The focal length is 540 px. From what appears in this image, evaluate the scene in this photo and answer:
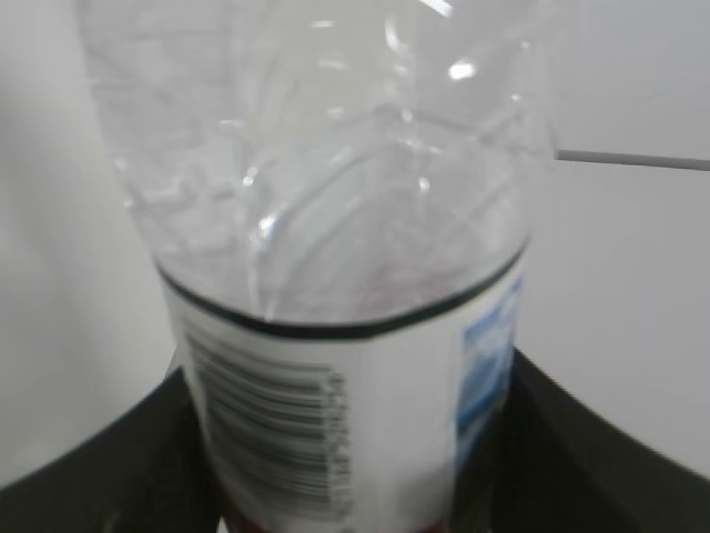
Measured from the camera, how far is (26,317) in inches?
8.63

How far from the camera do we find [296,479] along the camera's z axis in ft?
0.222

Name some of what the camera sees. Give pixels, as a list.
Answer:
- bottle (334,334)

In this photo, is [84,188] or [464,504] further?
[84,188]

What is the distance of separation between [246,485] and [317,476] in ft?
0.043

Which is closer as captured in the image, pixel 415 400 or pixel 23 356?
pixel 415 400

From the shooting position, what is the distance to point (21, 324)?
217mm

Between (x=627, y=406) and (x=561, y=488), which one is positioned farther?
(x=627, y=406)

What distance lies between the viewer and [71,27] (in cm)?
23.3

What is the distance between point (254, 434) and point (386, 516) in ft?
0.069

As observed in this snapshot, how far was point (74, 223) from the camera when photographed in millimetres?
242

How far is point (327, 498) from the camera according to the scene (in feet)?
0.225

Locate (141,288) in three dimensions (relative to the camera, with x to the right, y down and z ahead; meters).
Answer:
(-0.113, 0.022, 0.286)

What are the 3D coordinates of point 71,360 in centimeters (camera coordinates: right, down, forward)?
(-12.7, 5.0, 24.3)

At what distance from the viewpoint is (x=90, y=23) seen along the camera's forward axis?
23.9 centimetres

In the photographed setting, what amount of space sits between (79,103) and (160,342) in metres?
0.133

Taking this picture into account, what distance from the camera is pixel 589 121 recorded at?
1.170 feet
